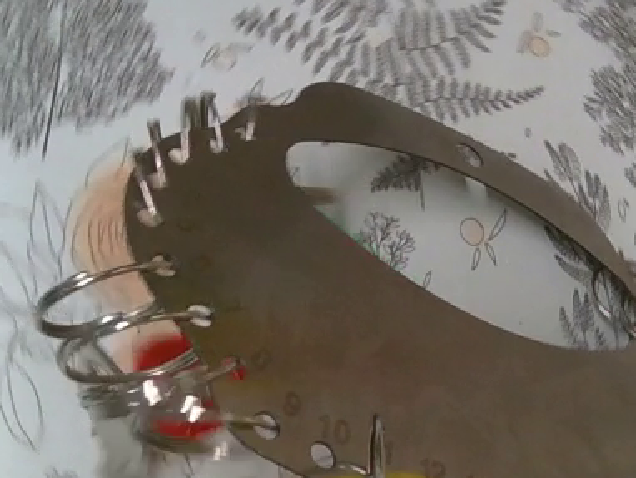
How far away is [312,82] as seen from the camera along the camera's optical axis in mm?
196

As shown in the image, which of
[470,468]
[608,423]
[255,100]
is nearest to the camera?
[470,468]

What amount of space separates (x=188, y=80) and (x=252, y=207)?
5.7 cm

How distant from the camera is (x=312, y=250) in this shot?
0.509 feet

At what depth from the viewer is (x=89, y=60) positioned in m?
0.184

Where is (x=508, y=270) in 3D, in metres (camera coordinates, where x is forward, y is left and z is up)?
(0.190, -0.057, -0.009)

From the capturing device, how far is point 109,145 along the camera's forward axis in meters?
0.177

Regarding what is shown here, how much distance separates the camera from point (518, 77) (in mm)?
211

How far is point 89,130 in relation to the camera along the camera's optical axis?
0.178m

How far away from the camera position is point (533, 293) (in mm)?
189

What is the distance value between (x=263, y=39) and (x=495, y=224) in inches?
3.48

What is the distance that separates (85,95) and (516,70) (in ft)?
0.435

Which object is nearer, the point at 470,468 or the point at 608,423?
the point at 470,468

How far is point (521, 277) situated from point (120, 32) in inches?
5.31

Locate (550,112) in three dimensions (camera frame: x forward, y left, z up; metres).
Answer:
(0.209, -0.076, 0.041)

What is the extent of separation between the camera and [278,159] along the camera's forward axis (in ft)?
0.524

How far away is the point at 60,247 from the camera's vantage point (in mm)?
167

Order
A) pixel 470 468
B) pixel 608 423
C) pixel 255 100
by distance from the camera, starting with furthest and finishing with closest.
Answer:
pixel 255 100
pixel 608 423
pixel 470 468

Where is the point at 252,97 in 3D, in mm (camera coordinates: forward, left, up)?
(190, 19, 40)

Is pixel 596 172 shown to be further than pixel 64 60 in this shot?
Yes

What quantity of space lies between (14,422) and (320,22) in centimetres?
13.9

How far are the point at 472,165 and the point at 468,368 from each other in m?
0.062
